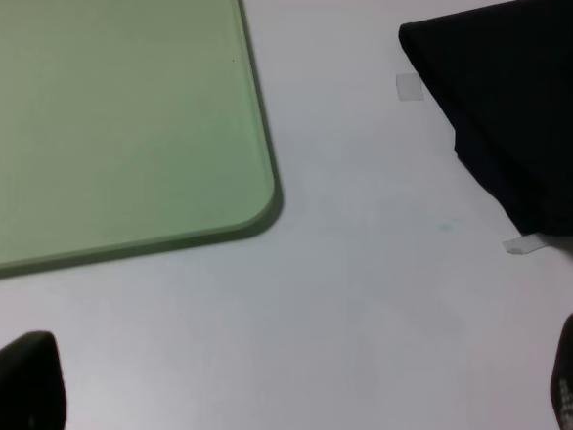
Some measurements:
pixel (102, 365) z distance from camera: 0.373 m
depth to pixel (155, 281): 0.403 m
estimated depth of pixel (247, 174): 0.444 m
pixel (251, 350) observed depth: 0.375 m
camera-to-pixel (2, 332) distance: 0.388 m
